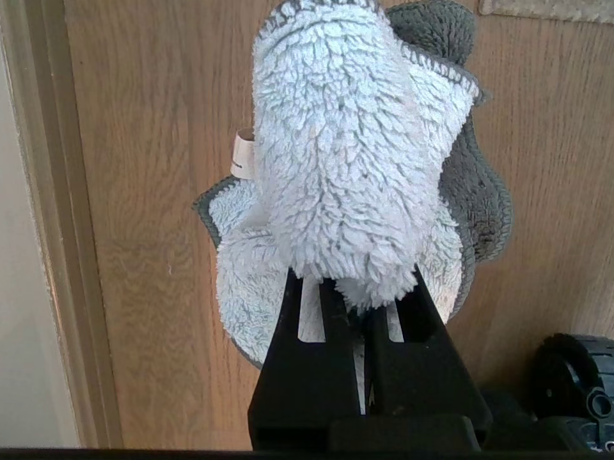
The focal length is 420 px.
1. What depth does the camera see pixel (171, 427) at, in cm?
60.4 centimeters
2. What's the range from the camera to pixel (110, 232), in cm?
48.6 centimeters
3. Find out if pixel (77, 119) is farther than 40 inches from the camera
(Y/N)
N
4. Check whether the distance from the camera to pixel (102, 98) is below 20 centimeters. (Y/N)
N
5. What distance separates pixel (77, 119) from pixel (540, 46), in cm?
47.2 centimeters
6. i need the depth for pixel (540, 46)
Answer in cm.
40.8 centimeters
